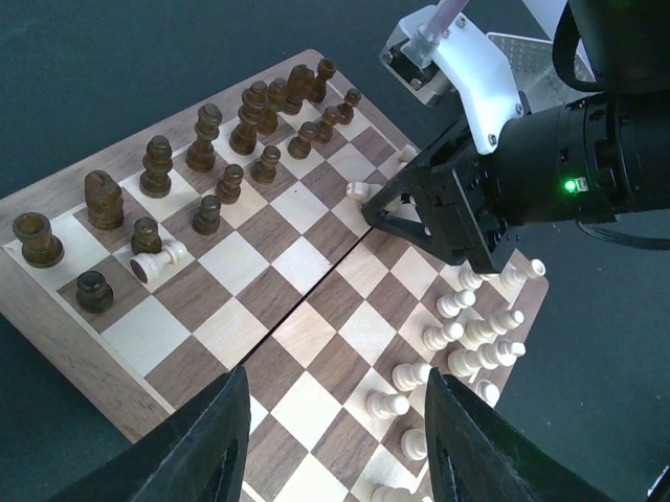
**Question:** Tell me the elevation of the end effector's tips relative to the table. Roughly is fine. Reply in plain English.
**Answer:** I'd estimate 16 cm.

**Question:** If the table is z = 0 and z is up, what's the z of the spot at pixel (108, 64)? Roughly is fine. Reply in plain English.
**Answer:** Its height is 0 cm.

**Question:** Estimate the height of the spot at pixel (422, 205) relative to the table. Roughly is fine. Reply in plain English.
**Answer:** It's 9 cm up.

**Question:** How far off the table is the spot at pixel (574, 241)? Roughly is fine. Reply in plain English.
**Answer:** It's 0 cm up.

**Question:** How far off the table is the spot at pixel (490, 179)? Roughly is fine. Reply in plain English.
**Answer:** It's 12 cm up.

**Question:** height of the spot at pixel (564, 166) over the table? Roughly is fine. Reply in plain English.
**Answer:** It's 16 cm up.

